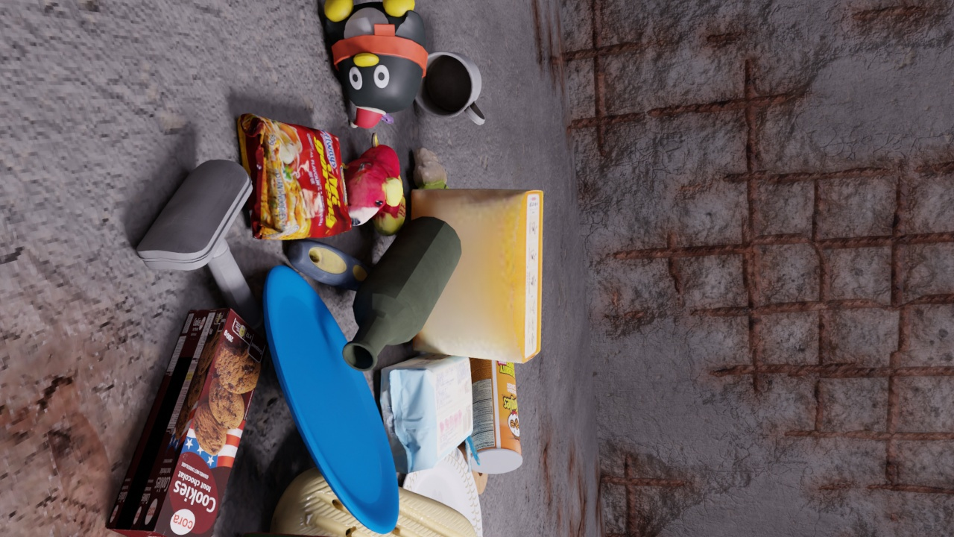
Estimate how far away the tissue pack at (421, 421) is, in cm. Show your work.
Edge pixels: (425, 355), (425, 469)
Actual span ≈ 13.2 cm
Apparent span = 469 - 355 = 114 px
Focal length ≈ 680 px
Depth = focal length * actual span / apparent span = 680 * 13.2 / 114 = 78.7 cm
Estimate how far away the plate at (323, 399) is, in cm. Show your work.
Edge pixels: (272, 267), (390, 531)
Actual span ≈ 23.0 cm
Apparent span = sqrt((390 - 272)^2 + (531 - 267)^2) = 289 px
Depth = focal length * actual span / apparent span = 680 * 23.0 / 289 = 54.1 cm
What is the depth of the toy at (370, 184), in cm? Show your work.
Edge pixels: (375, 133), (387, 235)
Actual span ≈ 10.5 cm
Apparent span = sqrt((387 - 375)^2 + (235 - 133)^2) = 103 px
Depth = focal length * actual span / apparent span = 680 * 10.5 / 103 = 69.3 cm
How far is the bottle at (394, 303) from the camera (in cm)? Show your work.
Edge pixels: (451, 226), (348, 365)
Actual span ≈ 16.8 cm
Apparent span = sqrt((451 - 348)^2 + (365 - 226)^2) = 173 px
Depth = focal length * actual span / apparent span = 680 * 16.8 / 173 = 66.0 cm
